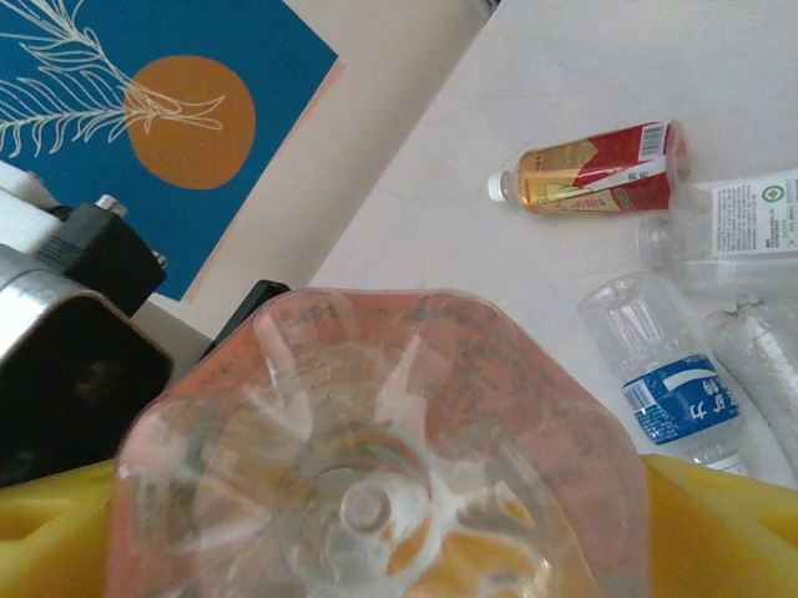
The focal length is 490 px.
To centre the red-label bottle at (x=600, y=172) by extending the frame, which side should I extend, right or left?
Right.
If a conveyor moved the red-label bottle at (x=600, y=172) sideways until it reached the gripper, would it carry the red-label bottle at (x=600, y=172) left or right in the camera image?
Left.
If you stood beside the camera facing the same way as the lens, which side is the blue-label bottle at (x=668, y=380) on, right or left?
Right.
If pixel rows were numbered from the bottom of the photo upward, which of the red-label bottle at (x=600, y=172) or the blue-label bottle at (x=668, y=380) would sit on a lower-numbered row?
The blue-label bottle.
